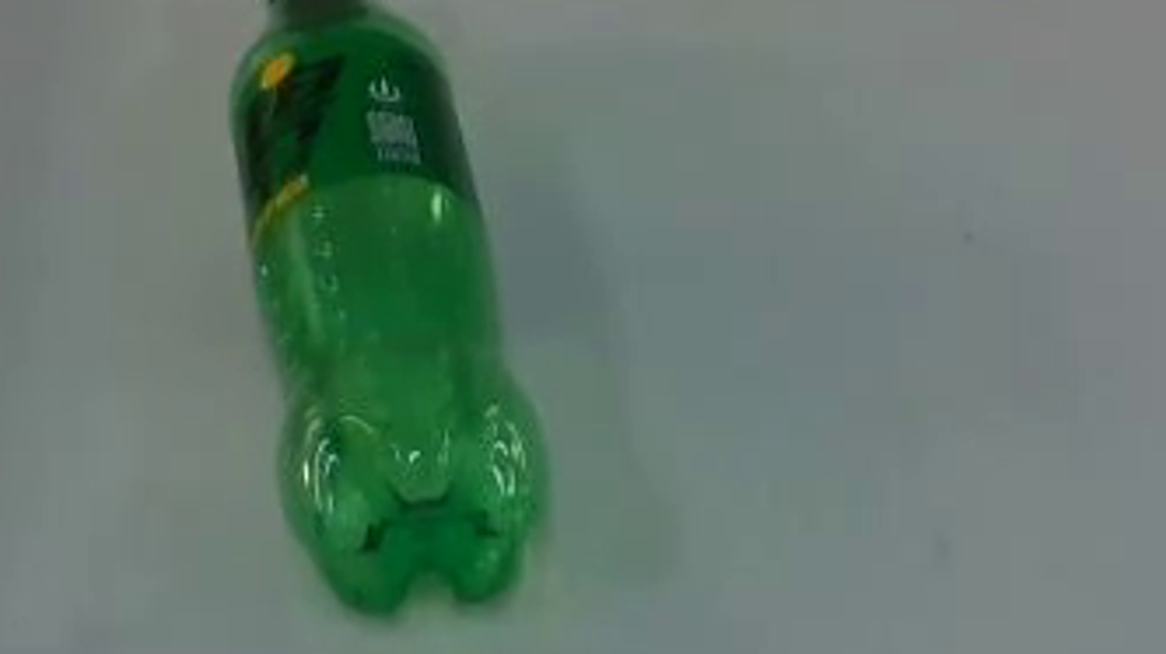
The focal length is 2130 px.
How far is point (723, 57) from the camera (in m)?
0.639
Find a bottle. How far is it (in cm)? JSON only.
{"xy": [407, 438], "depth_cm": 47.9}
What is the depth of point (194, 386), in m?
0.560
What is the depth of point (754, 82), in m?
0.631
